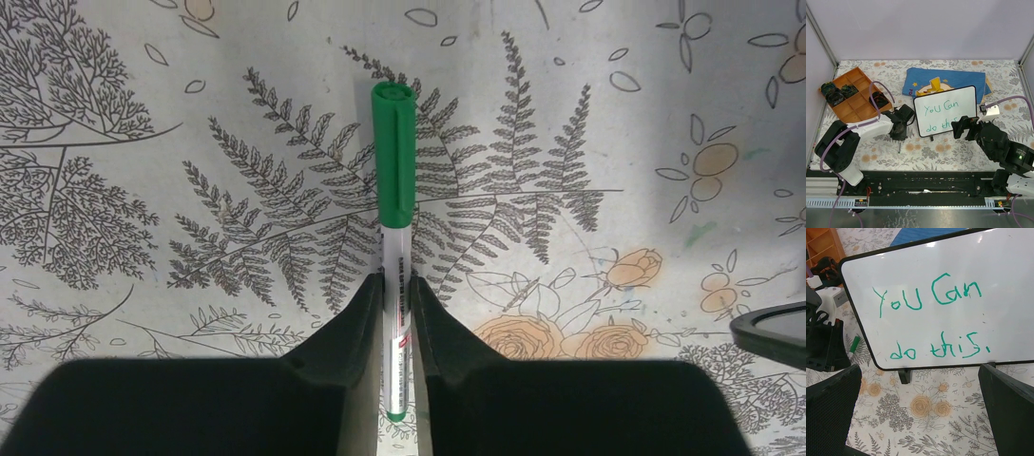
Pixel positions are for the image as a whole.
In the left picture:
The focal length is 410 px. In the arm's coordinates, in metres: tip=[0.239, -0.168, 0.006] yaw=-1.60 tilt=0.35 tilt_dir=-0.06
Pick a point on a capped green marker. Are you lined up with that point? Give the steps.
Capped green marker: pixel (395, 152)
Going straight down, the gripper lands at: (399, 280)
Offset right in the picture: about 0.000 m
Offset up in the picture: about 0.051 m
Picture right, in the arm's axes = (cos(yaw), sin(yaw)) = (cos(-1.60), sin(-1.60)) = (-0.029, -1.000)
Picture up, in the arm's axes = (-sin(yaw), cos(yaw)) = (1.000, -0.029)
Move = offset right * picture right + offset up * picture up = 0.000 * (-0.029, -1.000) + 0.051 * (1.000, -0.029) = (0.051, -0.001) m
Goal = tip + move = (0.239, -0.168) + (0.051, -0.001) = (0.290, -0.169) m
Distance to move = sqrt(0.051^2 + (-0.001)^2) = 0.051 m
Lined up (within 0.02 m)? 0.051 >= 0.02, so no
